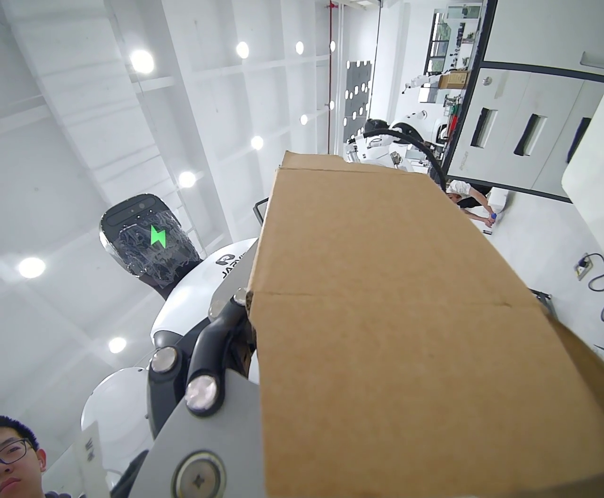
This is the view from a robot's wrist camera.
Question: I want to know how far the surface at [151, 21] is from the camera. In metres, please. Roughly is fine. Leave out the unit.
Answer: 3.1

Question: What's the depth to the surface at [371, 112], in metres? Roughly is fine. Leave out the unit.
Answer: 6.3

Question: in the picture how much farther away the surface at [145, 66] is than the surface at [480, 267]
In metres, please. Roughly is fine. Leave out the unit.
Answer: 3.2

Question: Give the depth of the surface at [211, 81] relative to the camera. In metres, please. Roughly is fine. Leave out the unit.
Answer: 3.8

